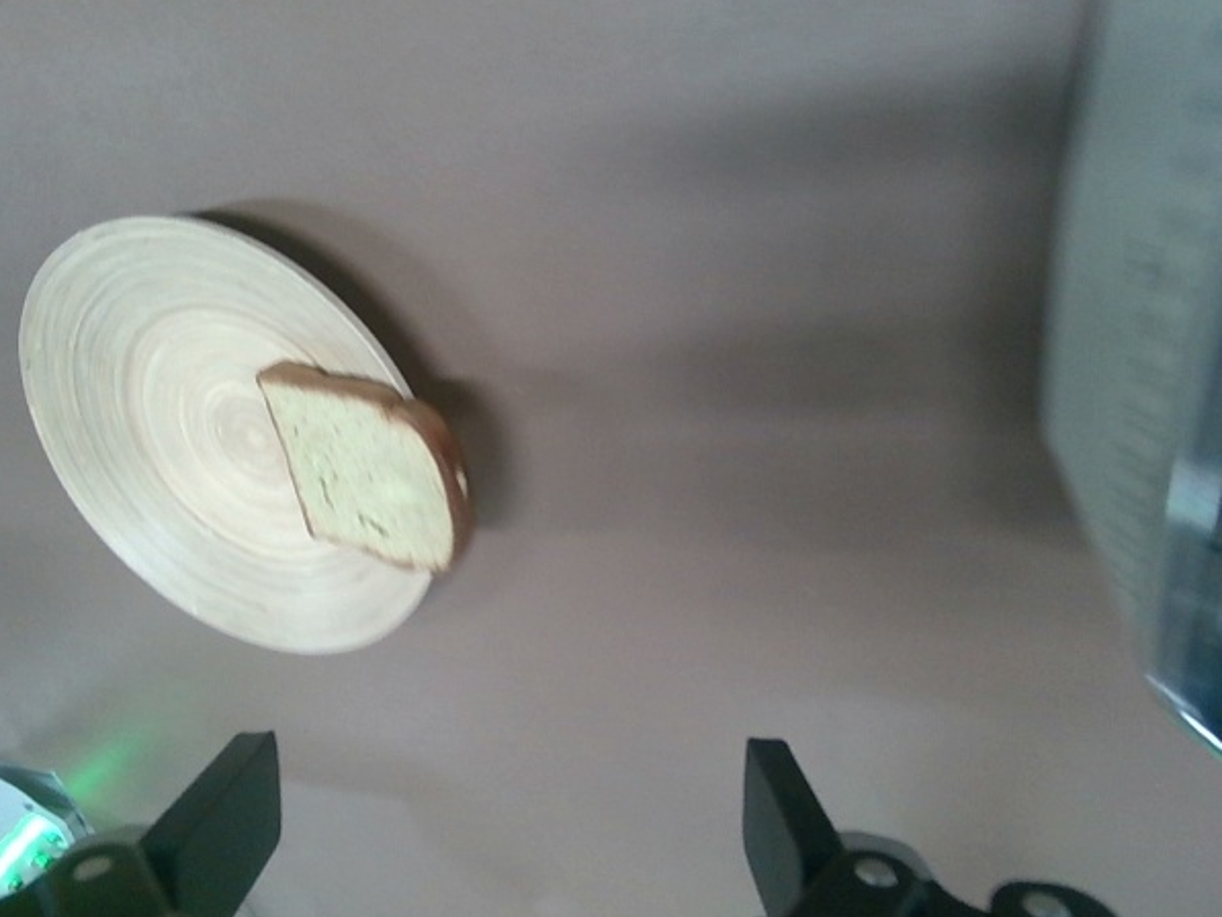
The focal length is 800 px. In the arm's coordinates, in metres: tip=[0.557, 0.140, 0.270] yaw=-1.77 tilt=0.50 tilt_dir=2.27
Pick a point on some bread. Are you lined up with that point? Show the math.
Bread: at (373, 455)
Spot straight below the gripper: (722, 331)
Offset right in the picture ≈ -0.183 m
Offset up in the picture ≈ -0.076 m
Picture right, in the arm's axes = (cos(yaw), sin(yaw)) = (cos(-1.77), sin(-1.77)) = (-0.198, -0.980)
Picture up, in the arm's axes = (-sin(yaw), cos(yaw)) = (0.980, -0.198)
Move = offset right × picture right + offset up × picture up = -0.183 × (-0.198, -0.980) + (-0.076) × (0.980, -0.198) = (-0.038, 0.194) m
Target = tip + move = (0.557, 0.140) + (-0.038, 0.194) = (0.519, 0.334) m
Distance to move = √((-0.038)² + 0.194²) = 0.198 m
Lined up (within 0.02 m)? 0.198 ≥ 0.02, so no
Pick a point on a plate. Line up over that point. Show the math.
Plate: at (154, 316)
Spot straight below the gripper: (722, 331)
Offset right in the picture ≈ -0.342 m
Offset up in the picture ≈ -0.017 m
Picture right, in the arm's axes = (cos(yaw), sin(yaw)) = (cos(-1.77), sin(-1.77)) = (-0.198, -0.980)
Picture up, in the arm's axes = (-sin(yaw), cos(yaw)) = (0.980, -0.198)
Move = offset right × picture right + offset up × picture up = -0.342 × (-0.198, -0.980) + (-0.017) × (0.980, -0.198) = (0.051, 0.339) m
Target = tip + move = (0.557, 0.140) + (0.051, 0.339) = (0.608, 0.479) m
Distance to move = √(0.051² + 0.339²) = 0.343 m
Lined up before the move (within 0.02 m)? 0.343 ≥ 0.02, so no
